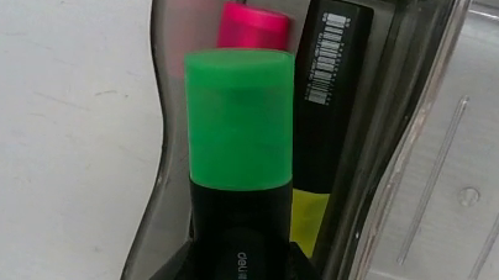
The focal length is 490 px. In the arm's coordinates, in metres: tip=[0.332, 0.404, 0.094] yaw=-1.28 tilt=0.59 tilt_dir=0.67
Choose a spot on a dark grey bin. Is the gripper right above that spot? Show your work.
Dark grey bin: pixel (174, 172)
Where the gripper would land: (242, 254)
Offset right in the image ≈ -0.039 m
Offset up in the image ≈ 0.013 m
Image right, in the arm's axes = (cos(yaw), sin(yaw)) = (cos(-1.28), sin(-1.28)) = (0.287, -0.958)
Image up, in the arm's axes = (-sin(yaw), cos(yaw)) = (0.958, 0.287)
Move = offset right × image right + offset up × image up = -0.039 × (0.287, -0.958) + 0.013 × (0.958, 0.287) = (0.001, 0.041) m
New position = tip + move = (0.332, 0.404) + (0.001, 0.041) = (0.333, 0.445) m
Distance to move = √(0.001² + 0.041²) = 0.041 m
Lined up (within 0.02 m)? 0.041 ≥ 0.02, so no
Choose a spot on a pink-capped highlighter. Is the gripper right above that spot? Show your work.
Pink-capped highlighter: pixel (253, 25)
Where the gripper would land: (242, 254)
Offset right in the image ≈ -0.011 m (measured in the arm's xy plane; from this camera angle, the point appears right of the landing spot)
Offset up in the image ≈ 0.067 m
Image right, in the arm's axes = (cos(yaw), sin(yaw)) = (cos(-1.28), sin(-1.28)) = (0.287, -0.958)
Image up, in the arm's axes = (-sin(yaw), cos(yaw)) = (0.958, 0.287)
Move = offset right × image right + offset up × image up = -0.011 × (0.287, -0.958) + 0.067 × (0.958, 0.287) = (0.061, 0.030) m
New position = tip + move = (0.332, 0.404) + (0.061, 0.030) = (0.393, 0.434) m
Distance to move = √(0.061² + 0.030²) = 0.068 m
Lined up (within 0.02 m)? 0.068 ≥ 0.02, so no
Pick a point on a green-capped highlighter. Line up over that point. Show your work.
Green-capped highlighter: pixel (240, 133)
Where the gripper would land: (242, 254)
Offset right in the image ≈ 0.005 m
Offset up in the image ≈ 0.042 m
Image right, in the arm's axes = (cos(yaw), sin(yaw)) = (cos(-1.28), sin(-1.28)) = (0.287, -0.958)
Image up, in the arm's axes = (-sin(yaw), cos(yaw)) = (0.958, 0.287)
Move = offset right × image right + offset up × image up = 0.005 × (0.287, -0.958) + 0.042 × (0.958, 0.287) = (0.042, 0.007) m
New position = tip + move = (0.332, 0.404) + (0.042, 0.007) = (0.374, 0.411) m
Distance to move = √(0.042² + 0.007²) = 0.043 m
Lined up to begin with (within 0.02 m)? 0.043 ≥ 0.02, so no
